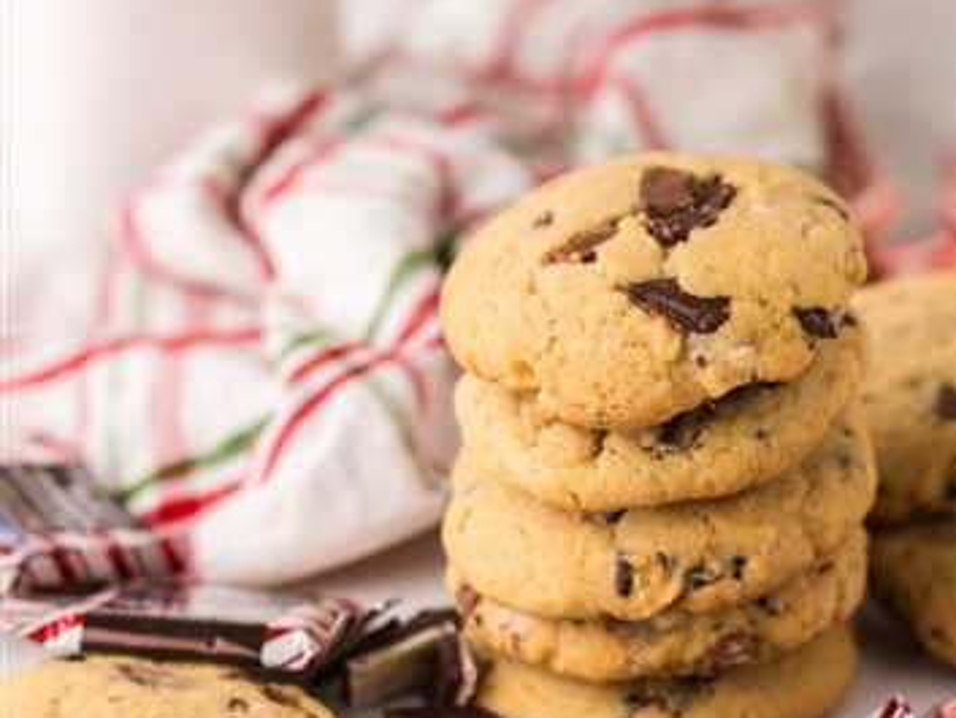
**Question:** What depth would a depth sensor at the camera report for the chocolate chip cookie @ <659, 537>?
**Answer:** About 490 millimeters from the camera.

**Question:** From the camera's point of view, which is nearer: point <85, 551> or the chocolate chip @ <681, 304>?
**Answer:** The chocolate chip @ <681, 304> sits closer.

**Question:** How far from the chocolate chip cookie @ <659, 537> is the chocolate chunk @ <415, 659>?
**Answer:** Straight line: 67 millimeters.

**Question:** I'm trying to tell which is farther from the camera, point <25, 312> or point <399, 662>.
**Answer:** Point <25, 312> is deeper.

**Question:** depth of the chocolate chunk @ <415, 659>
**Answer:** I'd estimate 534 millimeters.

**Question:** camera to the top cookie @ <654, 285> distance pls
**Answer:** About 482 millimeters from the camera.

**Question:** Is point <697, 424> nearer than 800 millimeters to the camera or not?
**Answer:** Yes

